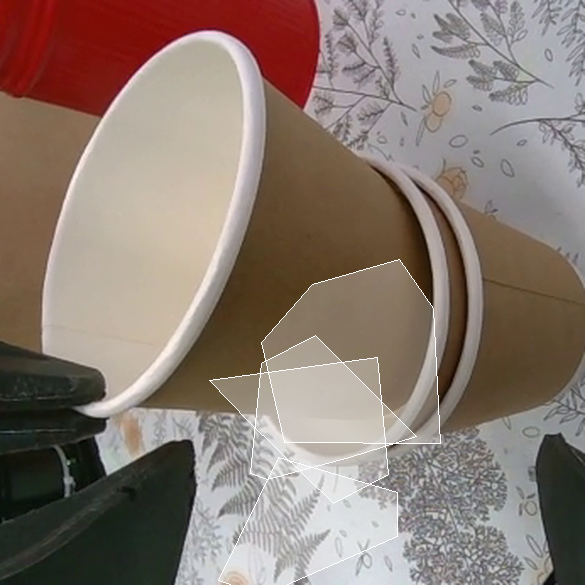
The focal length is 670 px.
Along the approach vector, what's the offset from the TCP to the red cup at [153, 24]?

For the fingertips to be even with the red cup at [153, 24], the arm must advance 230 mm.

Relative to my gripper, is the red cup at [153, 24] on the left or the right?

Relative to the gripper, the red cup at [153, 24] is on the left.

